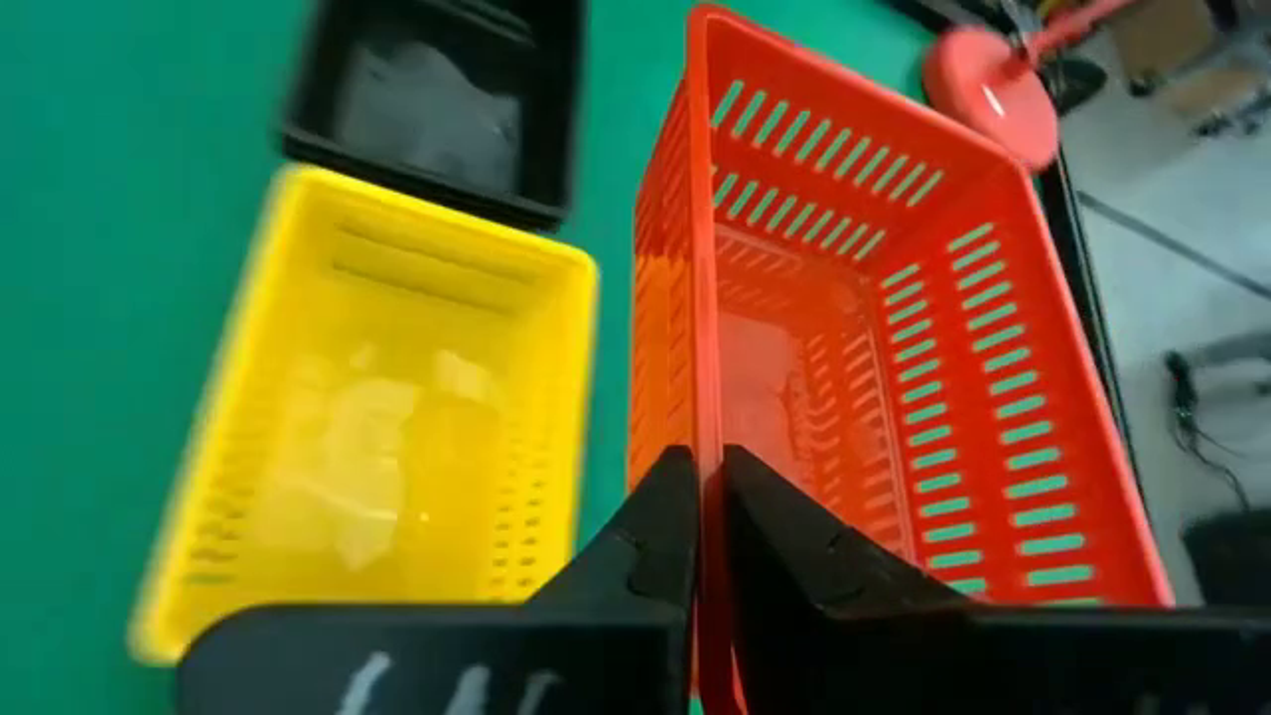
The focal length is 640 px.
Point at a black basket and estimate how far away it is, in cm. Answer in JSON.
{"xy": [429, 110], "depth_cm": 31.3}
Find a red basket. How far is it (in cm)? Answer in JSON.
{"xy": [862, 344], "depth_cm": 21.2}
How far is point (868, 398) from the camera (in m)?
0.204
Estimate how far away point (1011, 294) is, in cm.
18.1
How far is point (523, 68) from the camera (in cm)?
33.9
